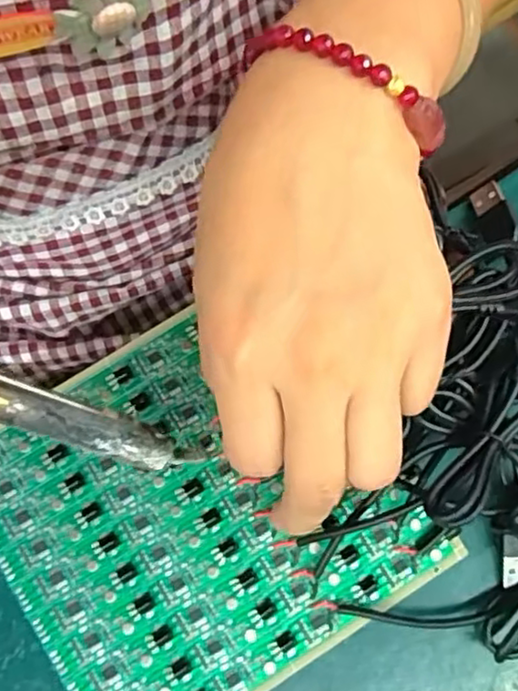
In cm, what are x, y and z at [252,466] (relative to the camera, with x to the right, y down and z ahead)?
(-0.2, 3.8, 20.0)

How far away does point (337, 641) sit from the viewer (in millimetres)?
241

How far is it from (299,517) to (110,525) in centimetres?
8.8

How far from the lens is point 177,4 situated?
0.236 meters

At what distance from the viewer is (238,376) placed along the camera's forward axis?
0.598 ft

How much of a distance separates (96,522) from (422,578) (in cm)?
12.8

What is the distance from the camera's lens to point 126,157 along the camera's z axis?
0.307 m

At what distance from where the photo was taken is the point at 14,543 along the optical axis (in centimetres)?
25.3

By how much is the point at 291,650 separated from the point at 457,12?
0.229 metres

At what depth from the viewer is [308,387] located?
182 mm

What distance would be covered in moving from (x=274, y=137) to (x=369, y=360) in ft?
0.221

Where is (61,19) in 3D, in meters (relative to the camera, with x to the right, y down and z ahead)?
(-0.061, -0.100, 0.208)

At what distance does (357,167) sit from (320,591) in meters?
0.156

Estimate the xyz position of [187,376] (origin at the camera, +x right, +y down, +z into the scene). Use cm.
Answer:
(-2.9, 1.3, 26.7)

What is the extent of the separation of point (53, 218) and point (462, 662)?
26.2cm

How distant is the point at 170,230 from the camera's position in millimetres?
357

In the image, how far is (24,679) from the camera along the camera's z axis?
243 mm

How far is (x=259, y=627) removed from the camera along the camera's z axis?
0.243 metres
